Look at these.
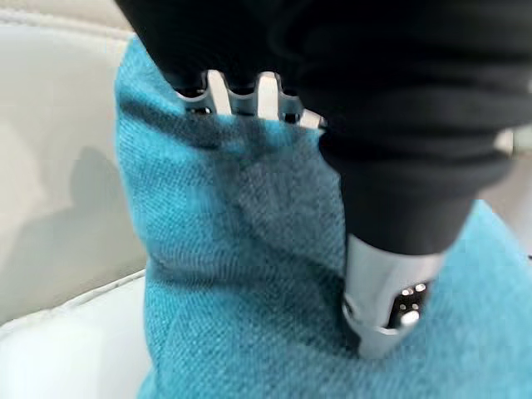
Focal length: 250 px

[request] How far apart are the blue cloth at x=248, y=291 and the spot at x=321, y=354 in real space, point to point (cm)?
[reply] 3.0 centimetres
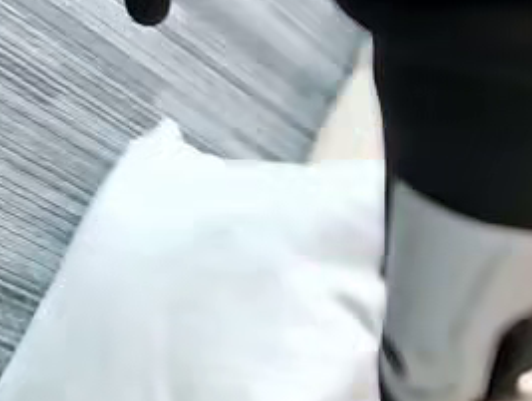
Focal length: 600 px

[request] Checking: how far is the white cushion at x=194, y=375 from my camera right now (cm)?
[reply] 39.3 centimetres
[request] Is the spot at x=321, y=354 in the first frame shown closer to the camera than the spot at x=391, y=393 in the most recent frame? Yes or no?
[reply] yes
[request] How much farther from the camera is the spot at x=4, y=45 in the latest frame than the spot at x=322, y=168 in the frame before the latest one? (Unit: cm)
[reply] 49.3 centimetres
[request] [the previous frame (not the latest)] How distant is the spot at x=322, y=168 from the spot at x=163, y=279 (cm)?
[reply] 8.2 centimetres
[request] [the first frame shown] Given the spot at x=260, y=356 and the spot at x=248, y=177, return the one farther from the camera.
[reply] the spot at x=248, y=177
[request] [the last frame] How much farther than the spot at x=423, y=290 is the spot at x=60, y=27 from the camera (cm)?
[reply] 55.9 centimetres
